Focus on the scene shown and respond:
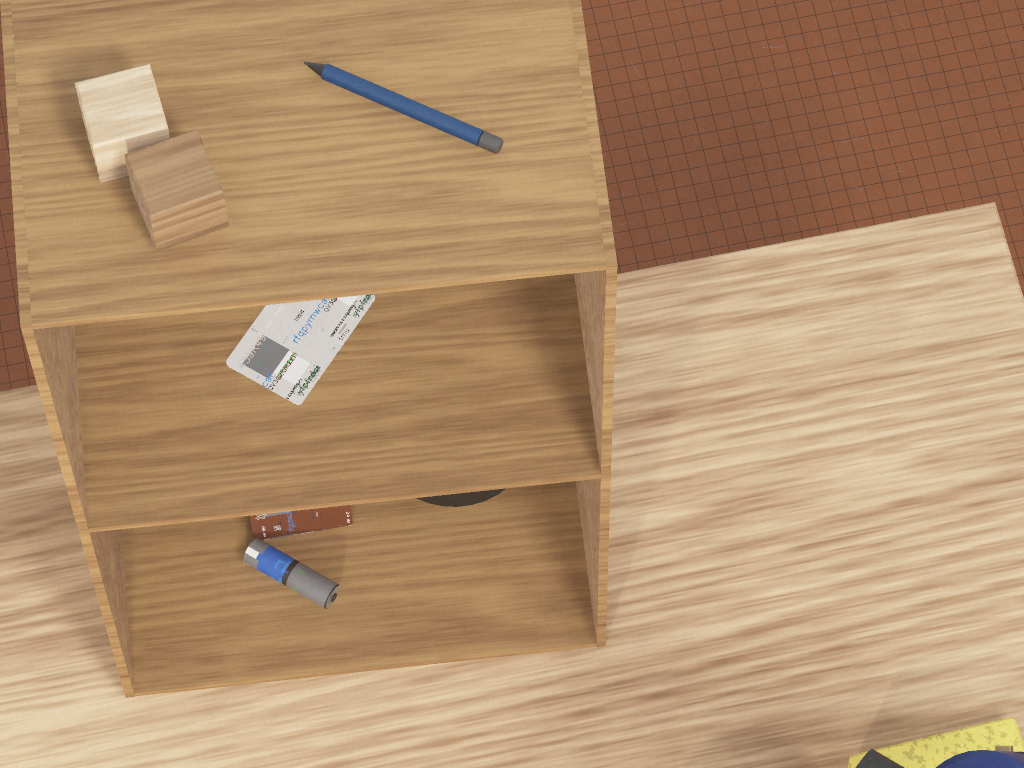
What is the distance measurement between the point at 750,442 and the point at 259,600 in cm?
34.6

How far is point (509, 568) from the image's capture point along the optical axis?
2.54 m

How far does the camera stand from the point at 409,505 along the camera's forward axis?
2.56m

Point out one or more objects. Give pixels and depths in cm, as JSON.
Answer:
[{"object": "cube", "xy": [121, 117], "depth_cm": 202.6}, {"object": "pen", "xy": [407, 107], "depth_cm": 206.4}]

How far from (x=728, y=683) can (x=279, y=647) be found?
295 mm

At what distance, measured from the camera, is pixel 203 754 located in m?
2.50

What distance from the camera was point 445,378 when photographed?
7.557ft

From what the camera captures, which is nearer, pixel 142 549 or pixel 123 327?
pixel 123 327

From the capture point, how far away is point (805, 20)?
3.58 meters

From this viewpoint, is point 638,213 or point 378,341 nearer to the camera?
point 378,341

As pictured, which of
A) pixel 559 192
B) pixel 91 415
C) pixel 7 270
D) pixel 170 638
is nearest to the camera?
pixel 559 192

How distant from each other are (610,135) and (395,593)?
3.506 ft

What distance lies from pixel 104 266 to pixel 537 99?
9.85 inches

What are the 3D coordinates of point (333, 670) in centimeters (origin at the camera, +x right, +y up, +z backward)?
(-11.7, -18.7, -251.3)

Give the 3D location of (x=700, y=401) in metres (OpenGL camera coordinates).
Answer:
(0.127, -0.012, -2.600)

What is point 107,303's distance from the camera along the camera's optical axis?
2025 mm

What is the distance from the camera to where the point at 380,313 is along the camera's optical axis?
232.3cm

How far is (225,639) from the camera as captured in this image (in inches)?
99.32
